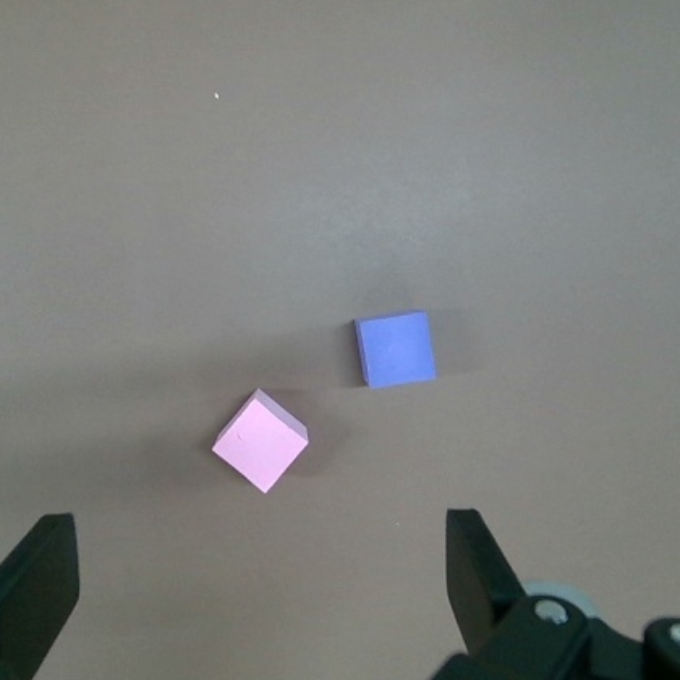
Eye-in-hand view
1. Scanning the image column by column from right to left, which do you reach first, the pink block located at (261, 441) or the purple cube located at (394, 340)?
the purple cube
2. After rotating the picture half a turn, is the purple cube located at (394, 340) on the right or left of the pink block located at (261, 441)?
left
